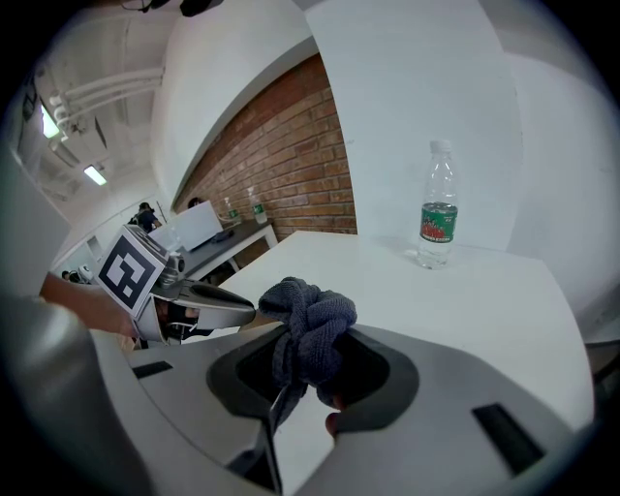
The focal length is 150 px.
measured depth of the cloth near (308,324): 91 mm.
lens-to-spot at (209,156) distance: 955 mm.
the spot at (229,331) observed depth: 231 mm.
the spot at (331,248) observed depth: 398 mm.
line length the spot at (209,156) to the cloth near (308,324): 1488 mm.
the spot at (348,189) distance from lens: 557 mm.
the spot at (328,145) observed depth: 498 mm.
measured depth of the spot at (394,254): 311 mm.
